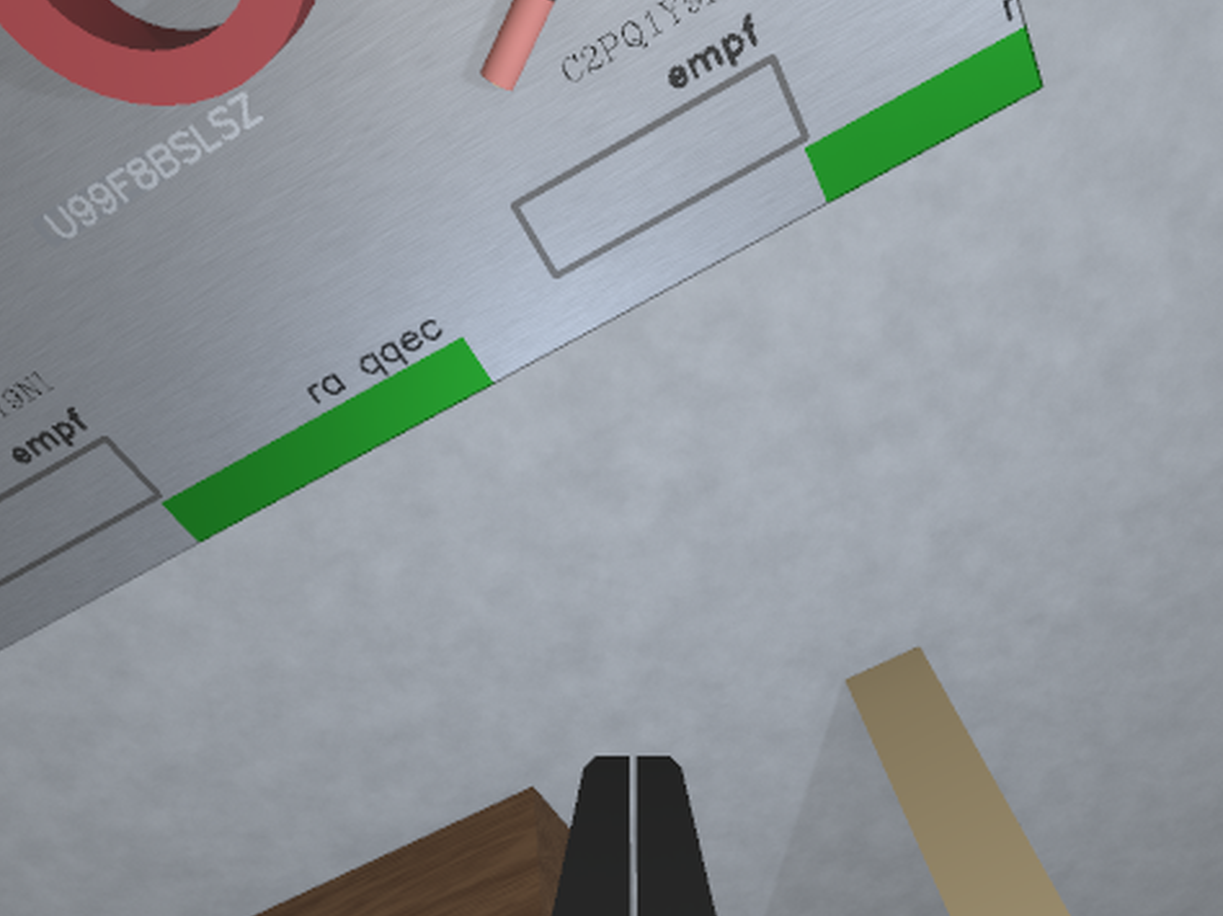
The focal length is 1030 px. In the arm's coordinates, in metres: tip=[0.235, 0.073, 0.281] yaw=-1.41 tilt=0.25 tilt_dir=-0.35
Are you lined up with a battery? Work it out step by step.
Battery: at (525, 19)
Spot straight below the gripper: (520, 109)
Error right in the picture ≈ 0.004 m
Error up in the picture ≈ 0.036 m
Picture right, in the arm's axes = (cos(yaw), sin(yaw)) = (cos(-1.41), sin(-1.41)) = (0.160, -0.987)
Picture up, in the arm's axes = (-sin(yaw), cos(yaw)) = (0.987, 0.160)
Move = error right × picture right + error up × picture up = 0.004 × (0.160, -0.987) + 0.036 × (0.987, 0.160) = (0.036, 0.002) m
Goal = tip + move = (0.235, 0.073) + (0.036, 0.002) = (0.271, 0.075) m
Distance to move = √(0.036² + 0.002²) = 0.036 m
Lined up (within 0.02 m)? 0.036 ≥ 0.02, so no
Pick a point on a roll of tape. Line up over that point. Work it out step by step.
Roll of tape: at (81, 19)
Spot straight below the gripper: (520, 109)
Error right in the picture ≈ -0.147 m
Error up in the picture ≈ 0.044 m
Picture right, in the arm's axes = (cos(yaw), sin(yaw)) = (cos(-1.41), sin(-1.41)) = (0.160, -0.987)
Picture up, in the arm's axes = (-sin(yaw), cos(yaw)) = (0.987, 0.160)
Move = error right × picture right + error up × picture up = -0.147 × (0.160, -0.987) + 0.044 × (0.987, 0.160) = (0.020, 0.152) m
Goal = tip + move = (0.235, 0.073) + (0.020, 0.152) = (0.255, 0.225) m
Distance to move = √(0.020² + 0.152²) = 0.153 m
Lined up before moving (within 0.02 m)? 0.153 ≥ 0.02, so no
